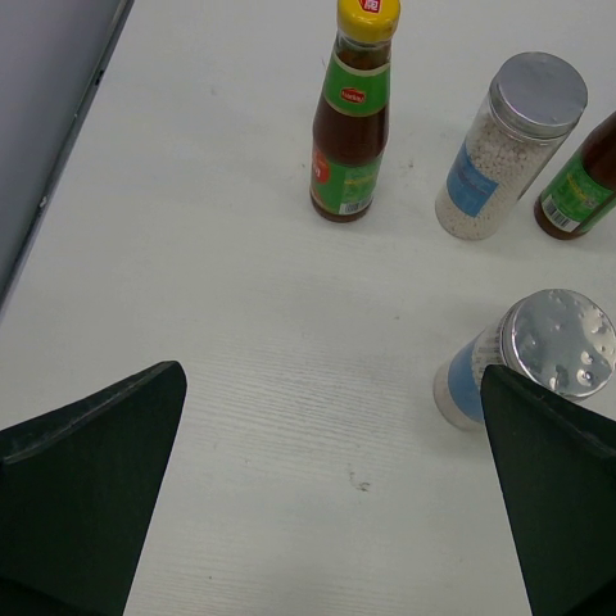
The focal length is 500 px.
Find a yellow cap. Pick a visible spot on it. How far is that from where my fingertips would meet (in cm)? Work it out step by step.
Where the fingertips would meet: at (331, 374), depth ≈ 14.9 cm
Yellow cap: at (377, 22), depth ≈ 24.2 cm
Forward = object depth - fingertip depth = 24.2 - 14.9 = 9.3 cm
Right of the fingertips ≈ 1.9 cm
Down from the fingertips ≈ -16.0 cm
Total distance = √(forward² + right² + down²) = √(9.3² + 1.9² + (-16.0)²) = 18.6 cm
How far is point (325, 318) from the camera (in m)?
0.39
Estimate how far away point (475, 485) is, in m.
0.36
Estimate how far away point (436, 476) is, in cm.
35.8
